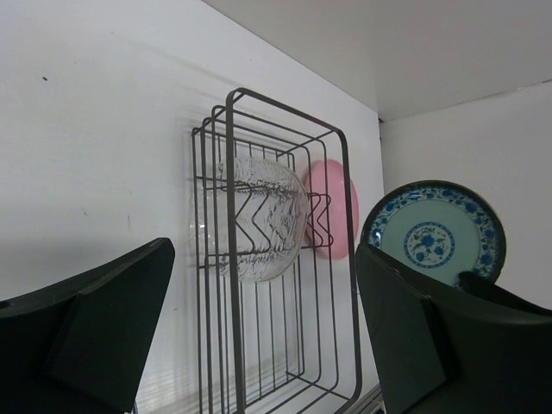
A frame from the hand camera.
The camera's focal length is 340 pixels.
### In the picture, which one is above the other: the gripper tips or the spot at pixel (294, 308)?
the gripper tips

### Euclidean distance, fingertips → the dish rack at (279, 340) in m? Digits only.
0.428

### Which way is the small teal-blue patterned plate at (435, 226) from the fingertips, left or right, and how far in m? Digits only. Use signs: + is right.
0.177

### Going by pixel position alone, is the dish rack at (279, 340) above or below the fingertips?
below

